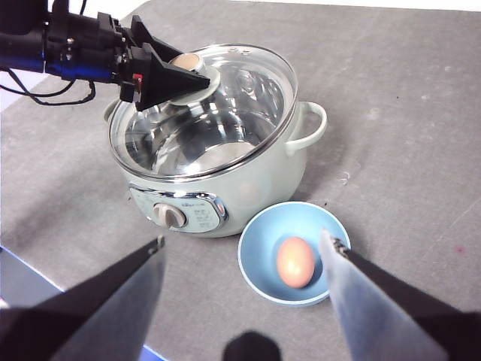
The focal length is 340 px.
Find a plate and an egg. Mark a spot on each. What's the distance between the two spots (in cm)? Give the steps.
Plate: at (259, 237), depth ≈ 39.9 cm
Egg: at (296, 262), depth ≈ 36.8 cm
Difference across the image ≈ 4.4 cm
Depth difference = 39.9 − 36.8 = 3.1 cm
Total distance = √(difference across the image² + depth difference²) = √(4.4² + 3.1²) = 5.4 cm
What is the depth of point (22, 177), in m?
0.61
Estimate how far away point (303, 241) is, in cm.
38.6
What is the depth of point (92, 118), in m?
0.69
